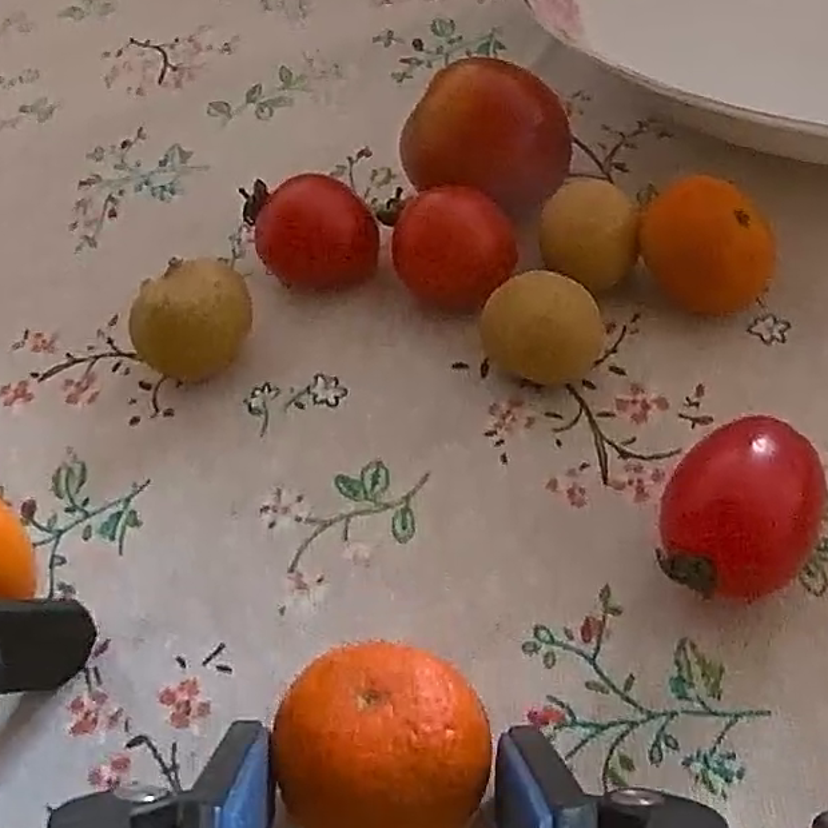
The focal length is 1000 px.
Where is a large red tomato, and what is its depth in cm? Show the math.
Pixel: (317, 231)
Edges: (254, 243), (376, 221)
Apparent span = √((376 − 254)² + (243 − 221)²) = 124 px
Physical span ≈ 3.1 cm
Depth = focal length × physical span ÷ apparent span = 1000 × 3.1 ÷ 124 = 25.0 cm
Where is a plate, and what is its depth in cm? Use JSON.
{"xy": [807, 20], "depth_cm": 28.2}
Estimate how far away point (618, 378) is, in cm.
21.8
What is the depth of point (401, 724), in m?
0.14
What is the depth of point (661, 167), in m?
0.26
